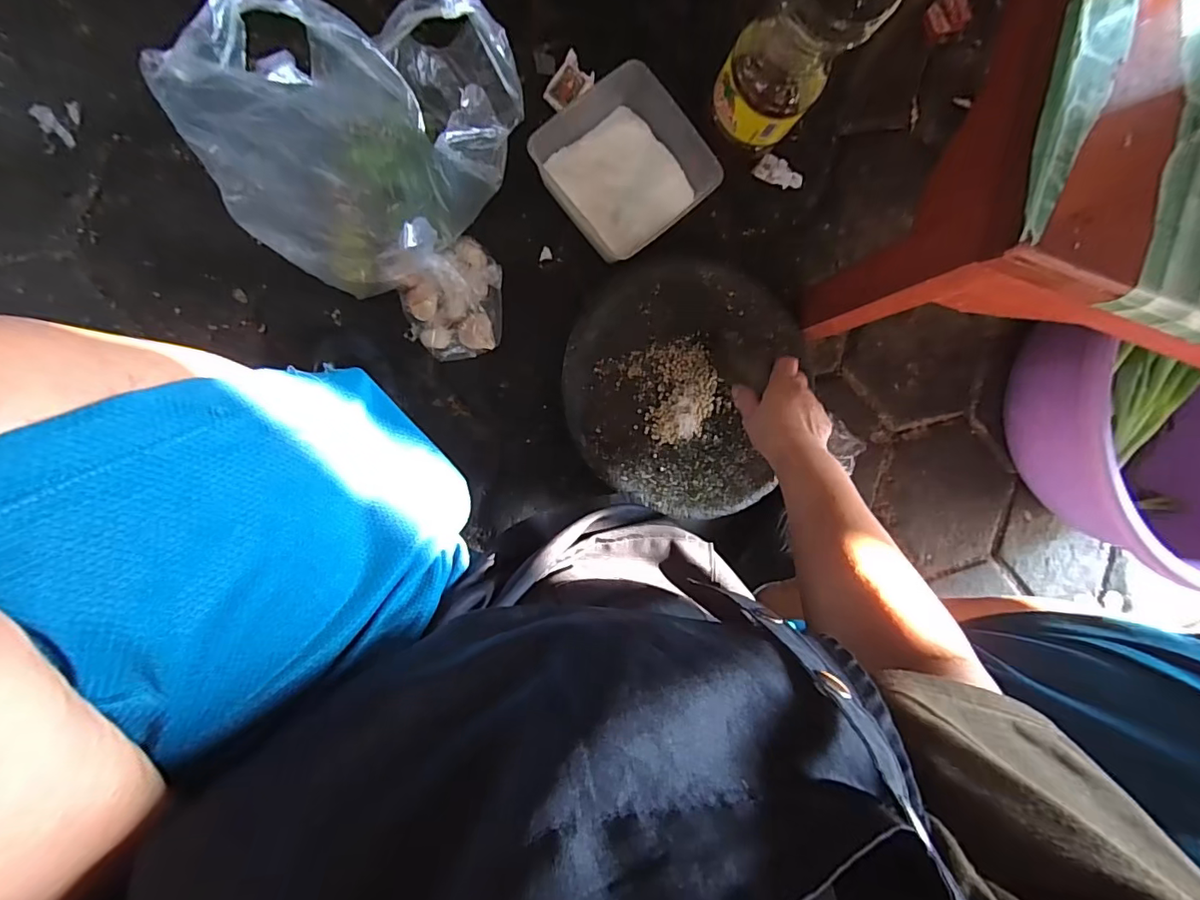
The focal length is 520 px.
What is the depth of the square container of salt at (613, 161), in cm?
60.9
